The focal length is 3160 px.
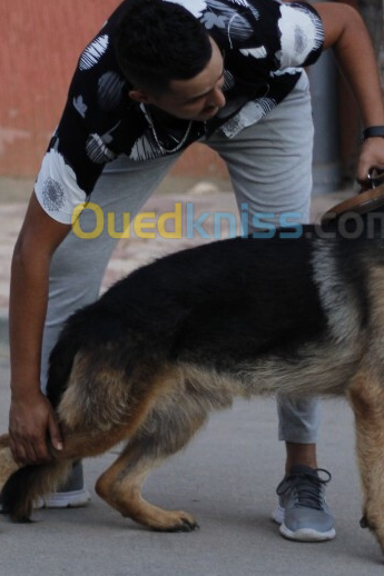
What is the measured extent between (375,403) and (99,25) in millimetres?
11798

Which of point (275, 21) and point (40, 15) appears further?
point (40, 15)

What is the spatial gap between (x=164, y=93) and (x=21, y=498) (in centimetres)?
181

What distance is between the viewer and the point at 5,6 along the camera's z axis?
20.3 m

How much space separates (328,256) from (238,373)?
0.44 m

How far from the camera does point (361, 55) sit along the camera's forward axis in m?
9.15

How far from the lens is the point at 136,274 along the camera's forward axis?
29.2 feet

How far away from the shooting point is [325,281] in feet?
28.7

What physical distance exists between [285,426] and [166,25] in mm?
2223

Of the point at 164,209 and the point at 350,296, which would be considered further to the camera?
the point at 164,209

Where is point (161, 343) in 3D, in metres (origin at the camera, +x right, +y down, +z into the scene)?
(-0.08, 0.15, 8.60)

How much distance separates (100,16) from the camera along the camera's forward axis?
795 inches

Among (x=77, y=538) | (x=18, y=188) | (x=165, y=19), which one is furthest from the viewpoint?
(x=18, y=188)

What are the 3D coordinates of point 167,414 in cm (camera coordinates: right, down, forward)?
(-7, 36, 899)

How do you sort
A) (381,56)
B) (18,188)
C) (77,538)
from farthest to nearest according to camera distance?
1. (18,188)
2. (381,56)
3. (77,538)

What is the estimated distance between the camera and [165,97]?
7751 millimetres

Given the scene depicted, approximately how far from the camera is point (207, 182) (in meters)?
20.4

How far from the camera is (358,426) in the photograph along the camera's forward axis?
8.59 meters

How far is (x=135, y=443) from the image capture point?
9171mm

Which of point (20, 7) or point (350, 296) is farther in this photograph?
point (20, 7)

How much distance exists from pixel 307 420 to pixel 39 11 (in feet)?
36.6

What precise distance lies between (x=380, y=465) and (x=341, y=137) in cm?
1181

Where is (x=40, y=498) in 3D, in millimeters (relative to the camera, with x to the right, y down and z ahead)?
(-437, 610, 9147)
